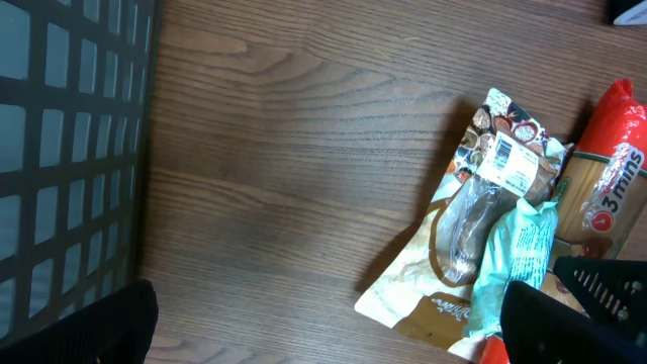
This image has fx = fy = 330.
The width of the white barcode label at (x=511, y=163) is 0.046 meters.
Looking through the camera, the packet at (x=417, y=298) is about 0.295 meters away.
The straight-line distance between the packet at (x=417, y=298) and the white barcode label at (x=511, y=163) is 0.143 meters.
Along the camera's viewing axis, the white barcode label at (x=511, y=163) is 0.275 meters out.
